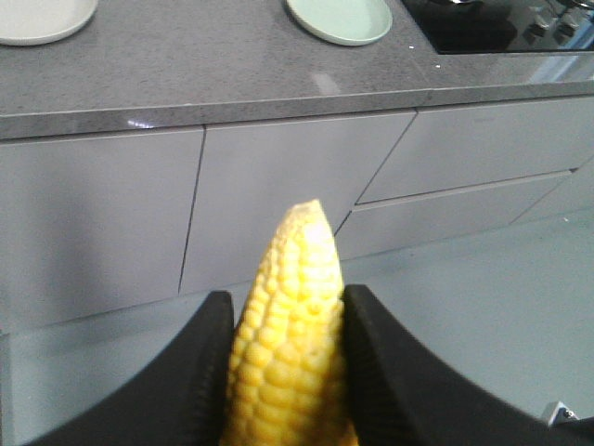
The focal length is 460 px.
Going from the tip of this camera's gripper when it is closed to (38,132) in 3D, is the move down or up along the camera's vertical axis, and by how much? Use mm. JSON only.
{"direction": "up", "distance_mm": 119}

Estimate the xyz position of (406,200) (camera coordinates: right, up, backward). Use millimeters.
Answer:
(311, 4, -1216)

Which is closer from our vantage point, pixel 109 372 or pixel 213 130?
pixel 213 130

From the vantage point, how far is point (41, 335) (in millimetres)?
1204

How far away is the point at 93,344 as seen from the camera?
122.7 cm

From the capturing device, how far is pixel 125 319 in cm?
128.3

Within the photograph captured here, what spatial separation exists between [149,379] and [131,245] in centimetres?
90.8

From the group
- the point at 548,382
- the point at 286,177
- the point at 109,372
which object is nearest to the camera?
the point at 286,177

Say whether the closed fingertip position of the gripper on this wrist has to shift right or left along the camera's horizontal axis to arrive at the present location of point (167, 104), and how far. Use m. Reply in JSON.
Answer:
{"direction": "left", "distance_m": 0.167}

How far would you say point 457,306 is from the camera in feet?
5.295

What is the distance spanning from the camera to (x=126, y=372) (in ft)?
3.949

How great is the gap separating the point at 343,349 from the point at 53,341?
4.347ft

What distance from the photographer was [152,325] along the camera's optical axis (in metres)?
1.293

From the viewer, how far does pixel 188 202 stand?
0.866 meters

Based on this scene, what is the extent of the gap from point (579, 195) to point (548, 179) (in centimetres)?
38.3

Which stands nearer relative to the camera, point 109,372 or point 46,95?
point 46,95

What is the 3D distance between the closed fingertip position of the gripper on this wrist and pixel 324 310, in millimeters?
22

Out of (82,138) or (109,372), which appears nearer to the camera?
(82,138)

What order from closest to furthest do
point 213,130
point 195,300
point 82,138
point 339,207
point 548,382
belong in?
point 82,138 → point 213,130 → point 339,207 → point 195,300 → point 548,382

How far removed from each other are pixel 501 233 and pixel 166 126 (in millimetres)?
1594

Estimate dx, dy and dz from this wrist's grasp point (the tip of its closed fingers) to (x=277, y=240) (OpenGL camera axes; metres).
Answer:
(-0.003, 0.020, 0.006)

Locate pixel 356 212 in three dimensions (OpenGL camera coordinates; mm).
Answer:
(174, -27, -1177)

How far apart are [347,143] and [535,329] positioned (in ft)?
4.016

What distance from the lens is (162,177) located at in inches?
30.38

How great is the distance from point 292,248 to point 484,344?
65.30 inches

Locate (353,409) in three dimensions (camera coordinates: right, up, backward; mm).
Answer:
(14, -44, -98)

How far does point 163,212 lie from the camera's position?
86.5 cm
